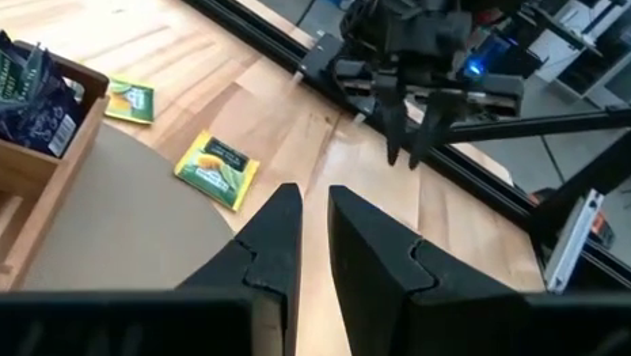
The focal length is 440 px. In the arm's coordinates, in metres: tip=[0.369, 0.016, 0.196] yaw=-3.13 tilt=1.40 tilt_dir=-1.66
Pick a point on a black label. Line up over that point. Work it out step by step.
Black label: pixel (234, 159)
Spot straight below the gripper: below the image
Gap right in the image ≈ 0.042 m
Gap up in the image ≈ 0.271 m
Image right, in the arm's axes = (cos(yaw), sin(yaw)) = (cos(-3.13), sin(-3.13)) = (-1.000, -0.012)
Image up, in the arm's axes = (-sin(yaw), cos(yaw)) = (0.012, -1.000)
Move = gap right × image right + gap up × image up = 0.042 × (-1.000, -0.012) + 0.271 × (0.012, -1.000) = (-0.039, -0.272) m
Target = tip + move = (0.369, 0.016) + (-0.039, -0.272) = (0.330, -0.256) m
Length of the move = √((-0.039)² + (-0.272)²) = 0.275 m
Already lined up (within 0.02 m)? 0.275 ≥ 0.02, so no
